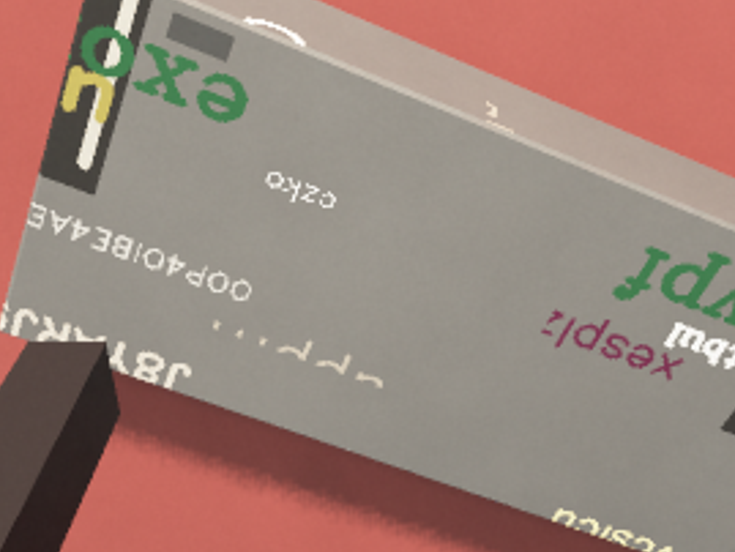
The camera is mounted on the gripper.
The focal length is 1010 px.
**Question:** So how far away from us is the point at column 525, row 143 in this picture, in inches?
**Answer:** 6.7in

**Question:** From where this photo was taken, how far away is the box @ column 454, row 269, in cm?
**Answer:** 18.5cm

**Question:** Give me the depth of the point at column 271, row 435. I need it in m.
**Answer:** 0.244m

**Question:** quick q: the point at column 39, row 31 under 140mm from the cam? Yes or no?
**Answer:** no

